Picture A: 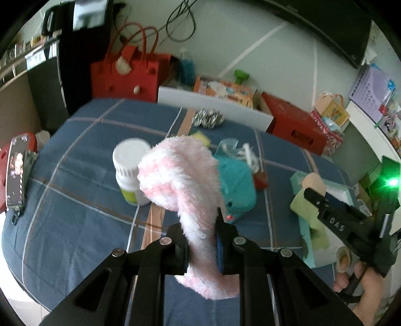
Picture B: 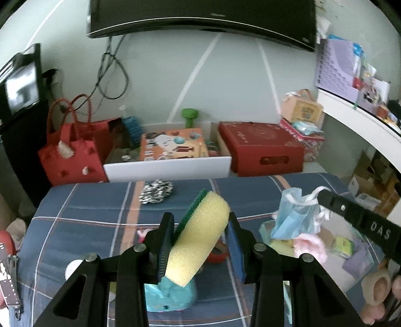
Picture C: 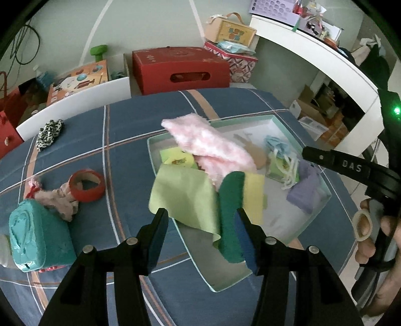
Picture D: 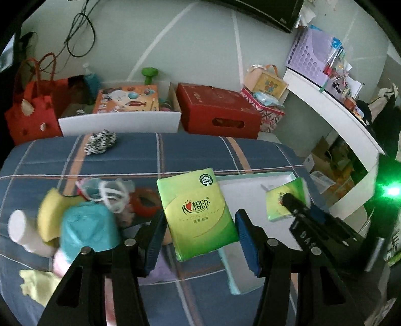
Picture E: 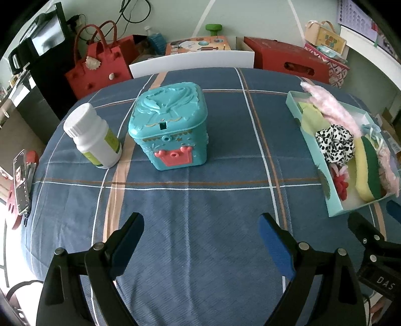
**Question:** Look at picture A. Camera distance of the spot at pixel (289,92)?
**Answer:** roughly 65.0 centimeters

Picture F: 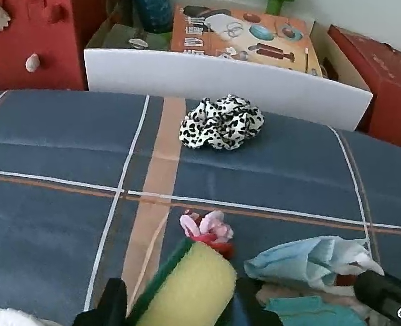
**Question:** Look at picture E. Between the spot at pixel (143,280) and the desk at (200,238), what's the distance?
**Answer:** roughly 8.4 centimeters

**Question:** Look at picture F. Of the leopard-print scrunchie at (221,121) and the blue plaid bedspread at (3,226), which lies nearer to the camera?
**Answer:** the blue plaid bedspread

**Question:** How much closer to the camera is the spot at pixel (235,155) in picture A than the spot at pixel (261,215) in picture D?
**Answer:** 8.1 centimeters

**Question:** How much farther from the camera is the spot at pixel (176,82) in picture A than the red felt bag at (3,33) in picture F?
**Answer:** 16.7 centimeters

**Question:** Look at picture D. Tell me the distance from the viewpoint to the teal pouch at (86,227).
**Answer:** roughly 14.0 centimeters

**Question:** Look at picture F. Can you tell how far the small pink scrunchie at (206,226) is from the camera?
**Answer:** roughly 21.5 centimeters

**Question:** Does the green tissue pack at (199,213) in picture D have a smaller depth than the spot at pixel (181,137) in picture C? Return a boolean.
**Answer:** true

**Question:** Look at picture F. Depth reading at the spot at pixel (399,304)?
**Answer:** roughly 11.9 centimeters

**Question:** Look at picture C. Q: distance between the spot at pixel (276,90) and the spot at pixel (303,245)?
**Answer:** roughly 130.6 centimeters

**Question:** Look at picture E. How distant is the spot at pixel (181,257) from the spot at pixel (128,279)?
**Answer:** roughly 7.3 centimeters

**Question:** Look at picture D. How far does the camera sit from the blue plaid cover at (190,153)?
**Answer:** roughly 40.0 centimeters

